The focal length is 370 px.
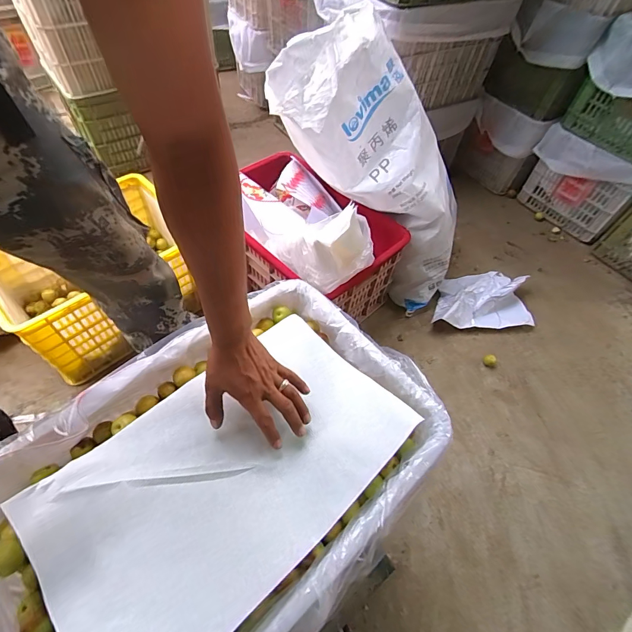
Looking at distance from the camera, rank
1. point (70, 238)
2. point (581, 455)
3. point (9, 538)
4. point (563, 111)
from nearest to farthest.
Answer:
1. point (9, 538)
2. point (70, 238)
3. point (581, 455)
4. point (563, 111)

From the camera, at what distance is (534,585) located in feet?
2.586

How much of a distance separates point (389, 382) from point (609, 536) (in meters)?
0.751

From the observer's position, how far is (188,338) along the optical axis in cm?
56.8

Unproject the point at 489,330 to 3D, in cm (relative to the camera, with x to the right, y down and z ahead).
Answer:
(57.2, 4.8, 121.9)

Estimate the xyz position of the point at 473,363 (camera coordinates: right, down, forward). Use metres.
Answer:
(0.485, 0.146, 1.144)

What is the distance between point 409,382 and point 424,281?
2.256 feet

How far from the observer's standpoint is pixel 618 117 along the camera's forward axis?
1203 mm

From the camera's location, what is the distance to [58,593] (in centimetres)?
37.6

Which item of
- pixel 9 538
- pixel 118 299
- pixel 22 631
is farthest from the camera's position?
pixel 118 299

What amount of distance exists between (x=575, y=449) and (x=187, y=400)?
0.999m

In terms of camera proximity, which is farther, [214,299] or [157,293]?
[157,293]

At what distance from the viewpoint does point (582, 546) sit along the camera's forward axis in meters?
0.841

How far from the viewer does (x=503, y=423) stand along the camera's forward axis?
3.366ft

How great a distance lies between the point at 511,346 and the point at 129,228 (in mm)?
1127

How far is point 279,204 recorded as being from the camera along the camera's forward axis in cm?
100.6

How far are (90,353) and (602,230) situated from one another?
5.989 ft

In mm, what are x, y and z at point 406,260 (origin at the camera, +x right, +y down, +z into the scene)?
(283, -174, 1157)

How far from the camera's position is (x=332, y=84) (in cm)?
81.7

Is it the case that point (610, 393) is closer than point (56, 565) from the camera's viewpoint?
No

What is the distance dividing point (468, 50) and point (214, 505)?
1.526m

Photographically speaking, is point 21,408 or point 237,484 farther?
point 21,408

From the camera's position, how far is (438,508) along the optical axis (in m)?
0.865
